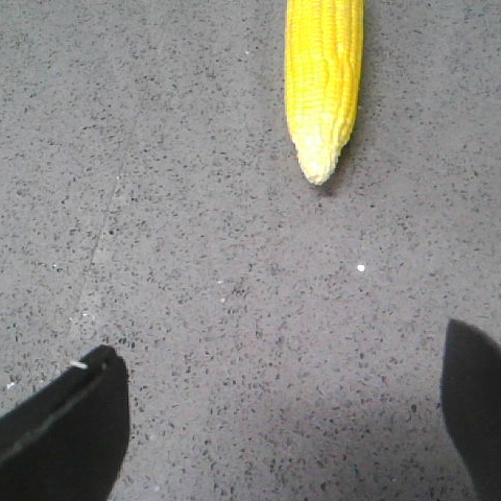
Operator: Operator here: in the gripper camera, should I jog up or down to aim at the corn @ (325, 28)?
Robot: Up.
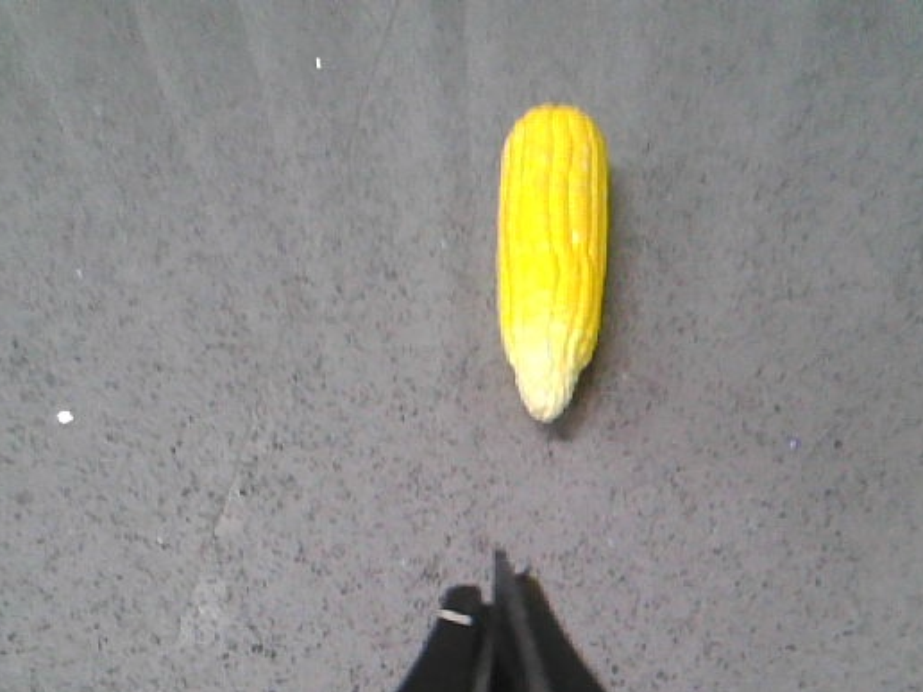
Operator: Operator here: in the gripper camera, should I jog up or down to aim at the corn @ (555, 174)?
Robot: Up.
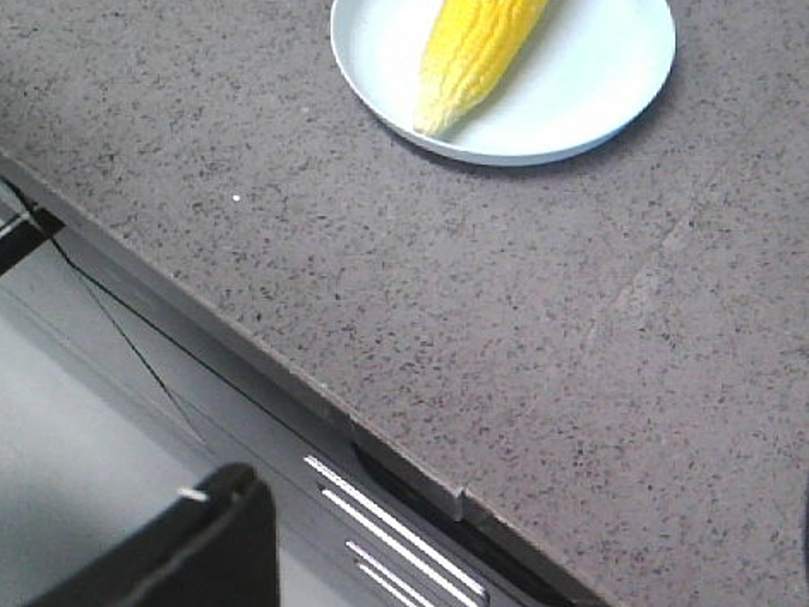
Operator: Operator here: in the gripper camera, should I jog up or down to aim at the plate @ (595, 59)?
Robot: Up.
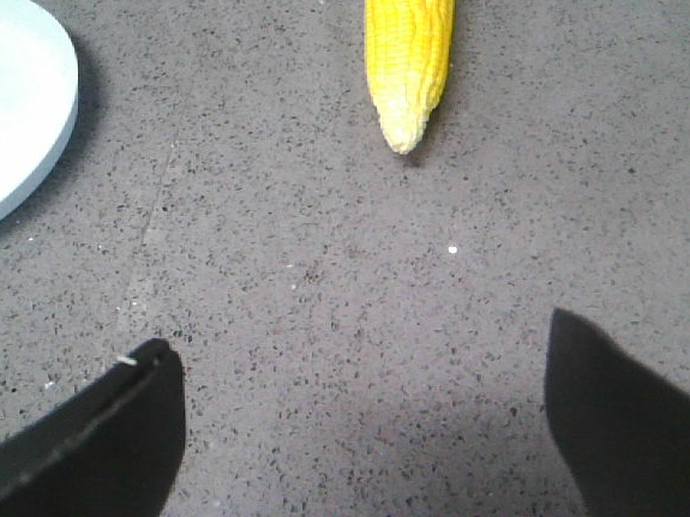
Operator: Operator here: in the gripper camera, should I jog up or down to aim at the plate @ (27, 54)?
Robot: Up.
